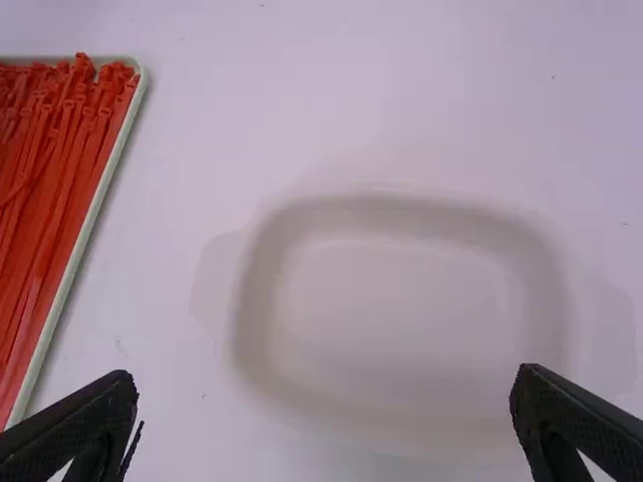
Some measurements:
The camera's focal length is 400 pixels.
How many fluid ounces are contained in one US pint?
One US pint contains 16 US fluid ounces.

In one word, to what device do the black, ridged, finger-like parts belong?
Gripper

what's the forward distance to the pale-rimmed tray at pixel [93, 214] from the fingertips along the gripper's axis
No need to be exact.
about 0.22 m

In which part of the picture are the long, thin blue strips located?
The strips at the left are red, not blue.

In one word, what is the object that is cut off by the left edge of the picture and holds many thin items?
Tray

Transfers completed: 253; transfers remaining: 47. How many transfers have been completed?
253 transfers

